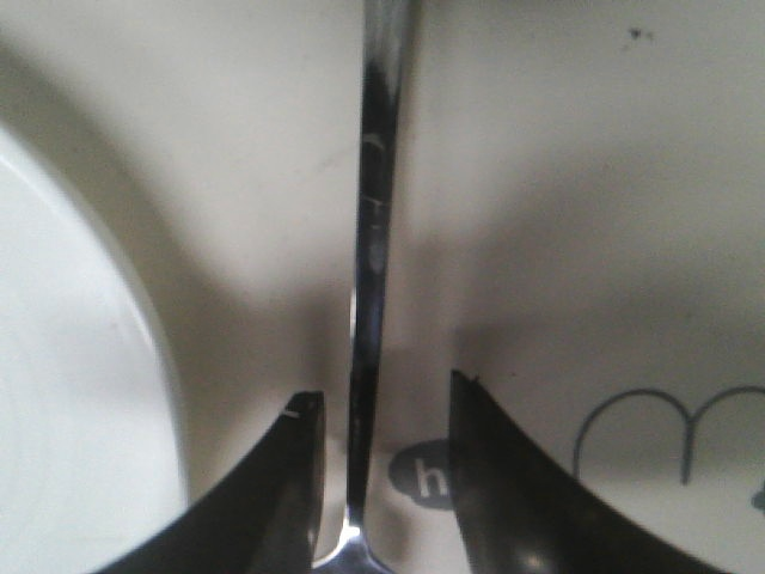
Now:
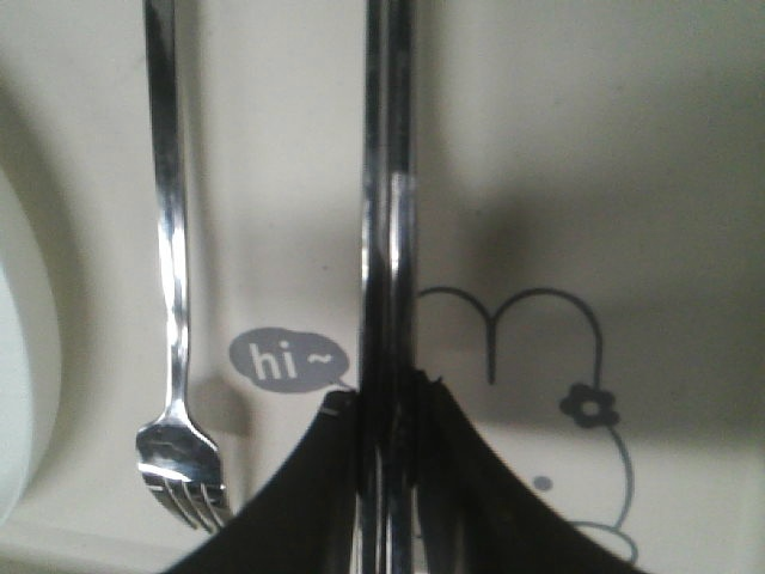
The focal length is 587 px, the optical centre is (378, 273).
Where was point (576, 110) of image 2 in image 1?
out of view
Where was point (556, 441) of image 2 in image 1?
[746, 540]
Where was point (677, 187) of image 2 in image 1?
out of view
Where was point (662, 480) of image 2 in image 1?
out of view
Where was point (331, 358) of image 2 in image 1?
hidden
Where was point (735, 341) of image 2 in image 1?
out of view
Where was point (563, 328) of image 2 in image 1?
[761, 426]
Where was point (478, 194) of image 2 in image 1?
[685, 297]
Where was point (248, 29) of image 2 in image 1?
[452, 135]
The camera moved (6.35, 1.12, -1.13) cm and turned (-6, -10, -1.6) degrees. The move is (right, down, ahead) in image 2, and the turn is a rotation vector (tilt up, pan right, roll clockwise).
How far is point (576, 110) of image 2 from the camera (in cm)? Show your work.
In image 1: out of view, so can't triangulate
Depth by eye ≈ 11.2 cm
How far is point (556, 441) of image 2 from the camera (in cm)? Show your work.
In image 1: (746, 540)
Lens distortion: small
Without the rotation = (746, 540) rotated by (6, 10, 1.6) degrees = (878, 511)
Shift in x = 878 − 556 = 322 px
Pixels from centre = 878 − 378 = 500 px
Depth = (focal length × move right − pixels from centre × move ahead) / shift = (587 × 6.35 − 500 × (-1.13)) / 322 = (3727.45 − (-565)) / 322 = 4292.45 / 322 = 13.3 cm
